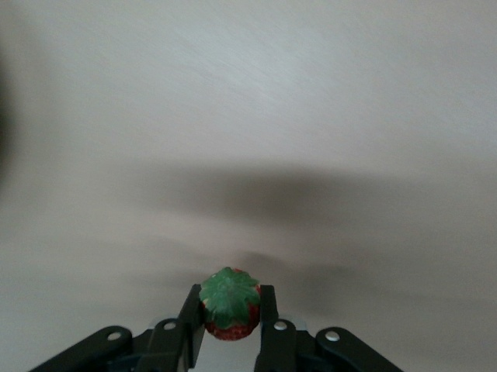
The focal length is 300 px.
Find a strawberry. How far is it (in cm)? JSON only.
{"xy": [230, 304], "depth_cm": 13.3}
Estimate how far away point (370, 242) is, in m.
0.185
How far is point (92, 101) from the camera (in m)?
0.178
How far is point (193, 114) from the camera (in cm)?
17.6
